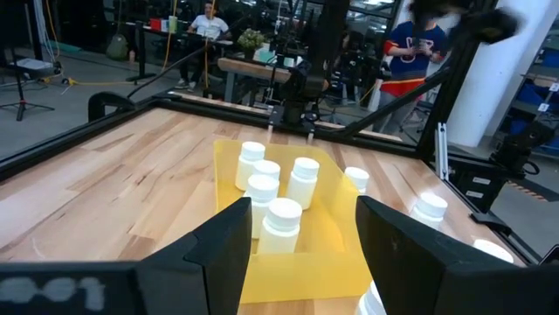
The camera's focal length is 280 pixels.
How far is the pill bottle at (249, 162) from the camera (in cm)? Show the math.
Actual size ≈ 7.7 cm
Edges: (242, 190), (255, 142)
Size in the image = √((255 - 242)² + (190 - 142)²) = 50 px
Depth = focal length · actual size / size in the image = 280 · 7.7 / 50 = 43.1 cm
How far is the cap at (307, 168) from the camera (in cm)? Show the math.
Actual size ≈ 3.6 cm
Edges: (294, 165), (318, 171)
Size in the image = √((318 - 294)² + (171 - 165)²) = 25 px
Depth = focal length · actual size / size in the image = 280 · 3.6 / 25 = 40.3 cm
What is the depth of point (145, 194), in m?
0.385
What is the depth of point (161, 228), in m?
0.330
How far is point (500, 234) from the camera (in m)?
0.478
